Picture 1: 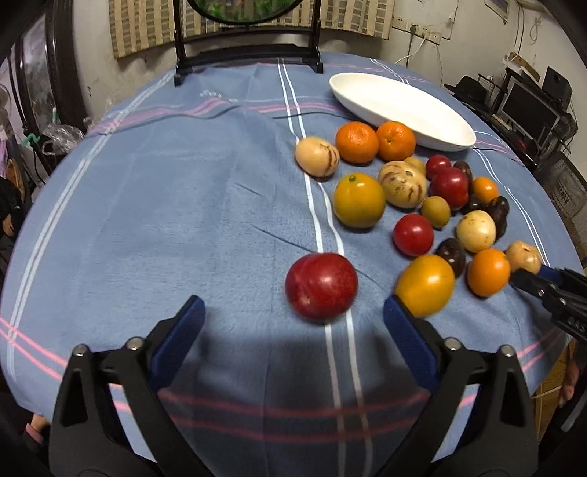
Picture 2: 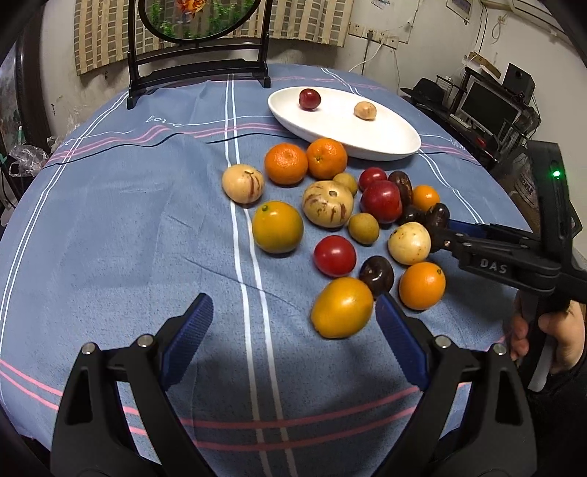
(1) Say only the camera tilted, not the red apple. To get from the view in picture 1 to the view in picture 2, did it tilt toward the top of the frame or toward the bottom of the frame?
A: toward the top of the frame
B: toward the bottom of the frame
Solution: B
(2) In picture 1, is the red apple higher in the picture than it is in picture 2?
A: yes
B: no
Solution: B
